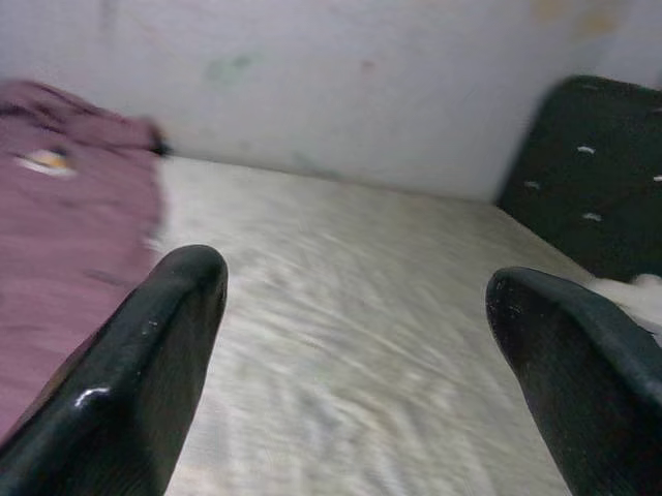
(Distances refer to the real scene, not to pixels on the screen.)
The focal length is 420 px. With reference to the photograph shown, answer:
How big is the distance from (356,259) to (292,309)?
26.6 centimetres

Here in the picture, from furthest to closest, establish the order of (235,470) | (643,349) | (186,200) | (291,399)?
(186,200), (291,399), (235,470), (643,349)

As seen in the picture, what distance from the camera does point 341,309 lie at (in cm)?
78.2

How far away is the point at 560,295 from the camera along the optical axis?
0.253 ft

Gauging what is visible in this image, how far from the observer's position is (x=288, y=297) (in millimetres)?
771

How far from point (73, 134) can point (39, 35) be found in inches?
9.90

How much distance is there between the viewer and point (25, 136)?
36.47 inches

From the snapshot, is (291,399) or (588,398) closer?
(588,398)

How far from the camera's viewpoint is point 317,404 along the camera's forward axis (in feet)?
1.880

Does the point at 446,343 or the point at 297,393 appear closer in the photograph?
the point at 297,393

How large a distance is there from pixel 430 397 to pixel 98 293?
521mm

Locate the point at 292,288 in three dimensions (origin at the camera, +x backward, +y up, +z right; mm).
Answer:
(-796, -78, -76)

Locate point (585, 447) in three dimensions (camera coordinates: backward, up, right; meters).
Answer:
(-0.068, -0.033, 0.042)

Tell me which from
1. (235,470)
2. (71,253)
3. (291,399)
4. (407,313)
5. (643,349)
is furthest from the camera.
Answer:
(407,313)

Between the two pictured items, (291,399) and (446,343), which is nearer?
(291,399)

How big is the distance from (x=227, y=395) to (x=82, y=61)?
983mm

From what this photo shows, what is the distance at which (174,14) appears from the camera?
1.079 meters

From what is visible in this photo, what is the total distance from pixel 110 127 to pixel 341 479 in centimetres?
100.5

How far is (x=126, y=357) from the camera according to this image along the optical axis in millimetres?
61

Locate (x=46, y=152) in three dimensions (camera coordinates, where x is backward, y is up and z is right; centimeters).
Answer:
(-90.0, 20.6, -61.7)

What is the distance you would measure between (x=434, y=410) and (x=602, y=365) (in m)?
0.609

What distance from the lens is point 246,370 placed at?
592 mm

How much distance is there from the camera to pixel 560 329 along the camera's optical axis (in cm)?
7.4
